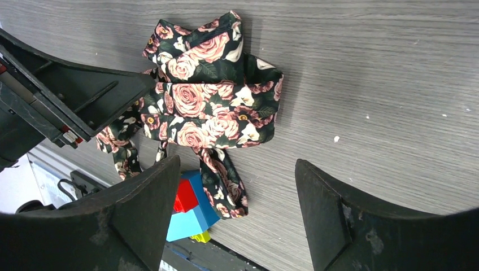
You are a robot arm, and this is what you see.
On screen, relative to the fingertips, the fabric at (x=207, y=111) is higher.
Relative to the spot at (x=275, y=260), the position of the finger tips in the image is higher.
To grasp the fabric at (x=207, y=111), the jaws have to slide left.
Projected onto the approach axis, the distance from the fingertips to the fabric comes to 6.4 cm.
